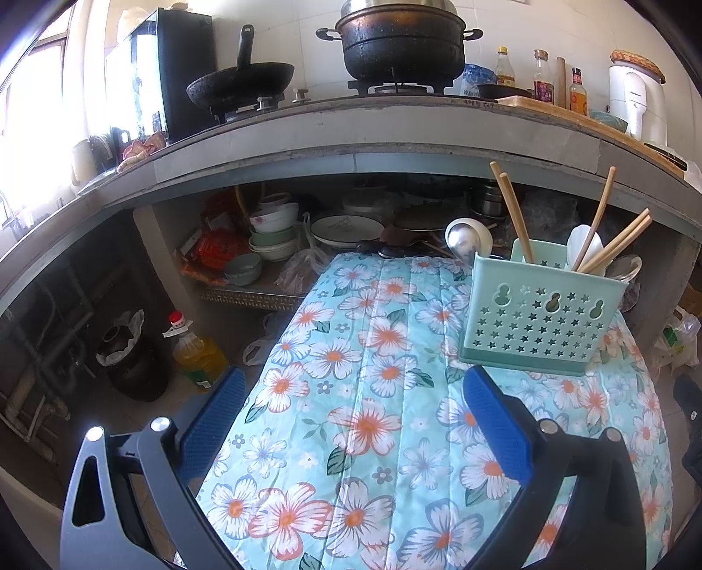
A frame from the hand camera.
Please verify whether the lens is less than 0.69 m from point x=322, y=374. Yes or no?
yes
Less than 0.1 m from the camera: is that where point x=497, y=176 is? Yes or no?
no
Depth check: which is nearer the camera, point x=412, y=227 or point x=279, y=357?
point x=279, y=357
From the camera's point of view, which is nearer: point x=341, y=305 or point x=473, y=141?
point x=473, y=141
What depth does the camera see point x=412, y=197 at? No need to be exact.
0.75 m
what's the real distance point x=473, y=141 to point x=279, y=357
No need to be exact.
0.38 m
